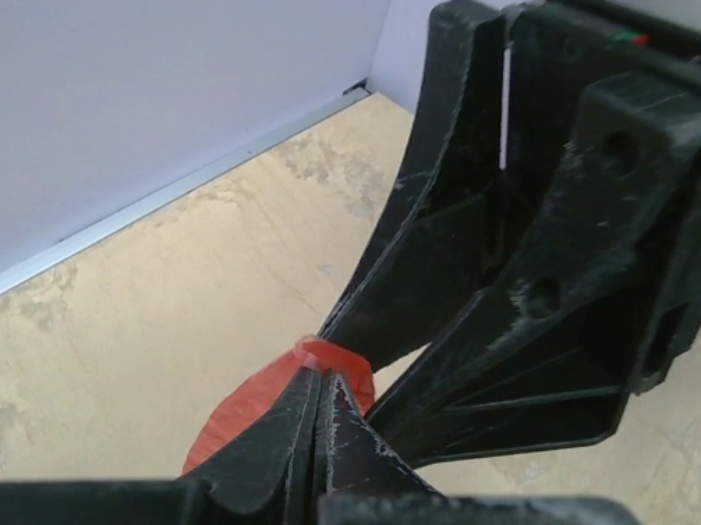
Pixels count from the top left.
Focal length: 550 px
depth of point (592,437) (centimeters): 15.0
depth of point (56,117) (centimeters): 48.3
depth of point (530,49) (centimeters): 13.0
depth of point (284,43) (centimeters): 67.5
